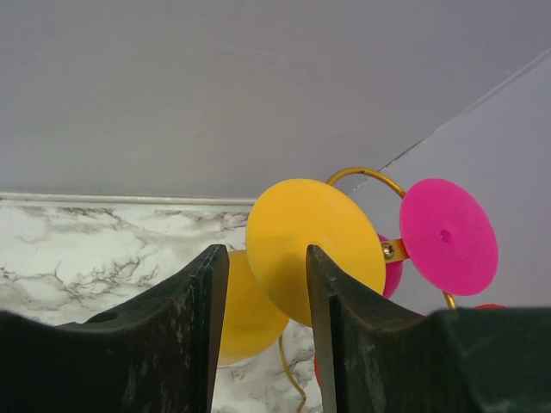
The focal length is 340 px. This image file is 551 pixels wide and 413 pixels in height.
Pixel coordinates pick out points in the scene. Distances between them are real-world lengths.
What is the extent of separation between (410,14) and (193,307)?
0.270m

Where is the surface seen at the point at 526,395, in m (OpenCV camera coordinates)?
(0.021, 0.016, 0.028)

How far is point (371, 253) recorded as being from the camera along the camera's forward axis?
0.172 meters

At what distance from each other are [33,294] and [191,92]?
30.4cm

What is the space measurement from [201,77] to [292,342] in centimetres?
38.0

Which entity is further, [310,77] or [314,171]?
[314,171]

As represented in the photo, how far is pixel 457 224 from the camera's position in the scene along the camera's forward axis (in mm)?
215

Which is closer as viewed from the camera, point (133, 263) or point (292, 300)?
point (292, 300)

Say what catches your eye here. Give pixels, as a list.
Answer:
- hanging orange wine glass (297, 219)

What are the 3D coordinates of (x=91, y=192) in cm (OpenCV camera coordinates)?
(-25.4, -2.3, 45.6)

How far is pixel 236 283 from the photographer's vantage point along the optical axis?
0.213 m

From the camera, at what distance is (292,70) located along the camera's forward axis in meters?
0.296

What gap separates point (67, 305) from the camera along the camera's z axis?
398 millimetres

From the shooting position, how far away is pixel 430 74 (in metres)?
0.326

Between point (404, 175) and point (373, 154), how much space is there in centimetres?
6.0

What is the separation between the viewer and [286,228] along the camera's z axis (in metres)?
0.159

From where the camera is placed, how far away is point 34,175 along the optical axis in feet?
1.302

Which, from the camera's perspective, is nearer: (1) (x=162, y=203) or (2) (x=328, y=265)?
(2) (x=328, y=265)
